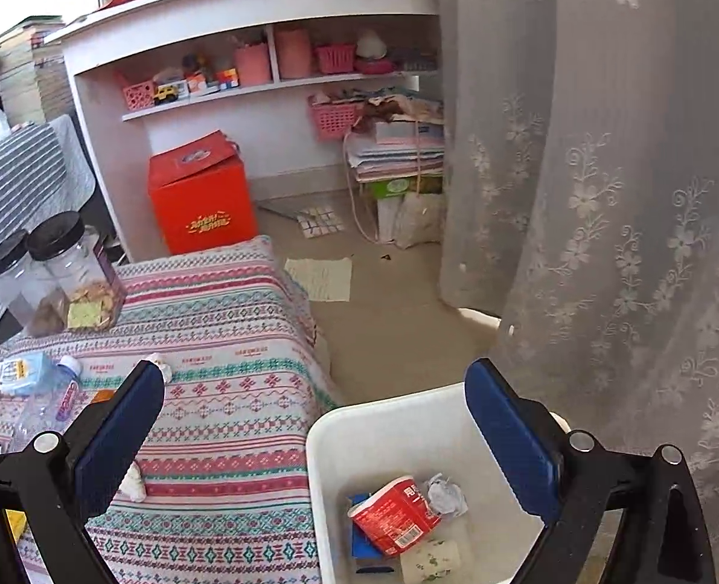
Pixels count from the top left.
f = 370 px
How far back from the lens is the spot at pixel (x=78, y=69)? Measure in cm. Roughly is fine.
From the viewpoint of this photo, the spot at pixel (x=78, y=69) is 55 centimetres away.
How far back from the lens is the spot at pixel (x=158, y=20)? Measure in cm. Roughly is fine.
From the viewpoint of this photo, the spot at pixel (x=158, y=20) is 54 centimetres away.
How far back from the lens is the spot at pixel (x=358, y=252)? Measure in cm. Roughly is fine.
From the viewpoint of this photo, the spot at pixel (x=358, y=252) is 103 centimetres away.
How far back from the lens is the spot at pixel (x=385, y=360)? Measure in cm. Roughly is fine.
From the viewpoint of this photo, the spot at pixel (x=385, y=360) is 75 centimetres away.
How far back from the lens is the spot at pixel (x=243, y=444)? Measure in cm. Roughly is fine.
From the viewpoint of this photo, the spot at pixel (x=243, y=444) is 34 centimetres away.
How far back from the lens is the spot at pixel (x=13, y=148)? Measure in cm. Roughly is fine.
From the viewpoint of this photo, the spot at pixel (x=13, y=148) is 56 centimetres away.
